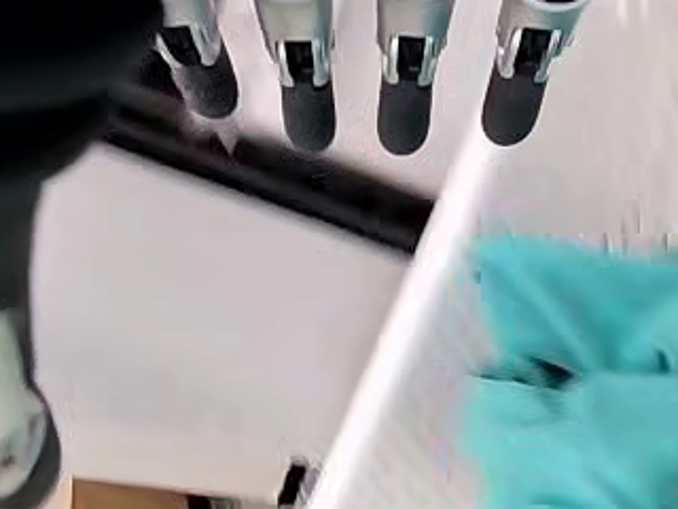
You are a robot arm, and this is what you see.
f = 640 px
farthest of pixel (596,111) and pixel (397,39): pixel (596,111)
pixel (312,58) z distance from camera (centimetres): 15.5
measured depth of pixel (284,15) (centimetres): 13.9
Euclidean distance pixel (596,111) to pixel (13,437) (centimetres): 22.0
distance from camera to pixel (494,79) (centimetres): 14.7
